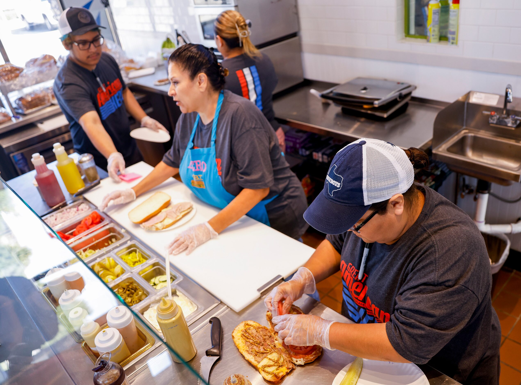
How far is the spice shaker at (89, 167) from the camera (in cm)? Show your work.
Opposite edges: (84, 153), (92, 182)
True size ~ 20.4 cm
Apparent size = sqrt((92 - 84)**2 + (182 - 153)**2) = 30 px
Focal length ~ 410 px
Distance from the camera = focal length * true size / apparent size = 410 * 20.4 / 30 = 278.8 cm
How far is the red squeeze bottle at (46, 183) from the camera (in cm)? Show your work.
Opposite edges: (34, 153), (57, 205)
True size ~ 35.3 cm
Apparent size = sqrt((57 - 34)**2 + (205 - 153)**2) = 57 px
Distance from the camera = focal length * true size / apparent size = 410 * 35.3 / 57 = 253.9 cm
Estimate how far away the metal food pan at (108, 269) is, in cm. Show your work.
Opposite edges: (100, 259), (116, 279)
True size ~ 12.7 cm
Apparent size = sqrt((116 - 100)**2 + (279 - 259)**2) = 26 px
Distance from the camera = focal length * true size / apparent size = 410 * 12.7 / 26 = 200.3 cm
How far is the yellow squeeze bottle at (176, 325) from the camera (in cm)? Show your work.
Opposite edges: (163, 297), (187, 361)
True size ~ 21.6 cm
Apparent size = sqrt((187 - 163)**2 + (361 - 297)**2) = 68 px
Distance from the camera = focal length * true size / apparent size = 410 * 21.6 / 68 = 130.2 cm
